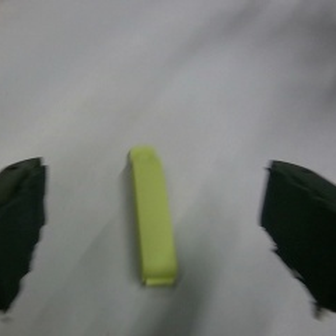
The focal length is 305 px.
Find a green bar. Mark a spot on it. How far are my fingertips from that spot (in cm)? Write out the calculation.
Where the fingertips would meet: at (151, 188), depth ≈ 11.4 cm
Green bar: at (153, 213), depth ≈ 12.5 cm
Forward = object depth - fingertip depth = 12.5 - 11.4 = 1.1 cm
Right of the fingertips ≈ 0.2 cm
Down from the fingertips ≈ 1.1 cm
Distance = √(forward² + right² + down²) = √(1.1² + 0.2² + 1.1²) = 1.6 cm
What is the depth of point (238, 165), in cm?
15.5
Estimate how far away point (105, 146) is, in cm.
15.6
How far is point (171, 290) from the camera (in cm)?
11.8
